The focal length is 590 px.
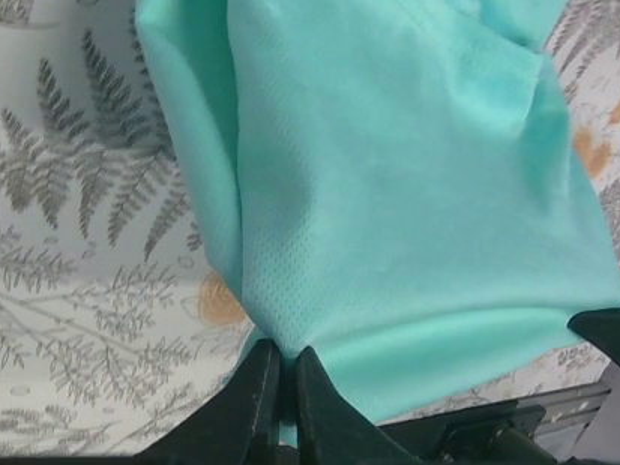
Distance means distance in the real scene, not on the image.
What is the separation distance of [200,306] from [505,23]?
204mm

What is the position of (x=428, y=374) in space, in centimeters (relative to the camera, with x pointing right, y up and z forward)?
(3.9, -4.7, 19.4)

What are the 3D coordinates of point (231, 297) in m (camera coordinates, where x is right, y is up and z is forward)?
(-0.040, -0.033, 0.296)

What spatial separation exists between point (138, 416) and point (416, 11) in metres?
0.230

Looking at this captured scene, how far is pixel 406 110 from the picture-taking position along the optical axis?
0.238 m

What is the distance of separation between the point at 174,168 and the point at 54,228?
53 millimetres

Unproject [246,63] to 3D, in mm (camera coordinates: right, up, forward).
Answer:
(-19, 50, 178)

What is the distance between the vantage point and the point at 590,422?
2.677 feet

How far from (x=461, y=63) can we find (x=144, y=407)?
8.82 inches

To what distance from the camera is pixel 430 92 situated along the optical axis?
25.2 cm

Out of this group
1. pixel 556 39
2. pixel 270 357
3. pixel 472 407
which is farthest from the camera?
pixel 472 407

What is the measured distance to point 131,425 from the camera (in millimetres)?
290

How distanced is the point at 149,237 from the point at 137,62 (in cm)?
7.3

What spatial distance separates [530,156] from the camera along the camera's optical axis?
0.948 feet

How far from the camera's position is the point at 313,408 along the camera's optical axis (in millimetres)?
94

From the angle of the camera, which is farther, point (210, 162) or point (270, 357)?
point (210, 162)

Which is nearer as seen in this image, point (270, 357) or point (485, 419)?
point (270, 357)

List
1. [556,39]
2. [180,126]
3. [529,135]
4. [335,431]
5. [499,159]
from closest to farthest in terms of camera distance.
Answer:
[335,431]
[180,126]
[499,159]
[529,135]
[556,39]

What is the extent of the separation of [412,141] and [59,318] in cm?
16.0

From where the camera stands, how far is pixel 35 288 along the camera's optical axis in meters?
0.228

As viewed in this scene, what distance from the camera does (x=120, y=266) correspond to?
24.7 centimetres

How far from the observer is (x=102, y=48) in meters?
0.207

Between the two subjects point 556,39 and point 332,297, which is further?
point 556,39
